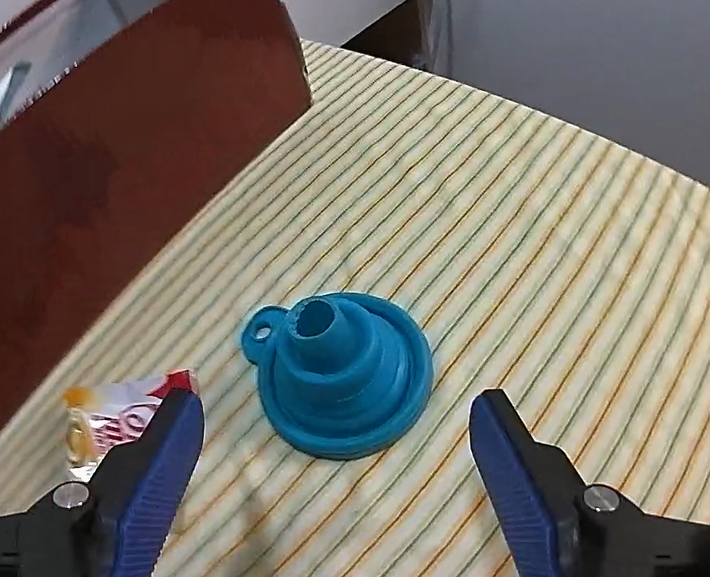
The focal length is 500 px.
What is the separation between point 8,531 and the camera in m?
0.065

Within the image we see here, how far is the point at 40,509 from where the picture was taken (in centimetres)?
6.7

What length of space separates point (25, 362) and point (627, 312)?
0.253 m

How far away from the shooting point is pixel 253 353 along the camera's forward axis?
19.1cm

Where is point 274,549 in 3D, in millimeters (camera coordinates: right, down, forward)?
(-26, 86, 148)

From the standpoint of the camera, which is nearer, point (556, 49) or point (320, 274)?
point (320, 274)

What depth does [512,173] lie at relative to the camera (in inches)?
8.47

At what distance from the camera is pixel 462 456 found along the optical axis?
15.5cm

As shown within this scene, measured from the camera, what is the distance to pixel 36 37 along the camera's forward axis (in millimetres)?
268

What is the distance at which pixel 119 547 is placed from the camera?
0.066m

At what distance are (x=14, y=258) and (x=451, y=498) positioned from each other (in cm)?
18.6

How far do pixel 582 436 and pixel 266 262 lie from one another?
145 mm

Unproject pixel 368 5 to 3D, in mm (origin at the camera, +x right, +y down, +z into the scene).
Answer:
(18, -328, 518)

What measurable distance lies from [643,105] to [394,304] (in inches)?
20.57

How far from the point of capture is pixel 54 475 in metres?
0.175

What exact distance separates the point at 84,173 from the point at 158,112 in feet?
0.139

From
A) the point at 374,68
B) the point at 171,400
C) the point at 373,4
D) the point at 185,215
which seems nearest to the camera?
the point at 171,400

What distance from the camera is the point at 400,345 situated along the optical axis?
168 mm

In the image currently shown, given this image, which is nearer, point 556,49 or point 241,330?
point 241,330

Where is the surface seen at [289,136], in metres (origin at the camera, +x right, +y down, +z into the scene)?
(-0.035, -0.081, 0.260)

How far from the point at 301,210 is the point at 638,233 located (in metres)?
0.150

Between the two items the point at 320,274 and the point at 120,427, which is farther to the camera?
the point at 320,274

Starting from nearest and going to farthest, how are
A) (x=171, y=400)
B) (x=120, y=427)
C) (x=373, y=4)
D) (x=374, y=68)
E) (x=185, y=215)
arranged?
(x=171, y=400), (x=120, y=427), (x=185, y=215), (x=374, y=68), (x=373, y=4)
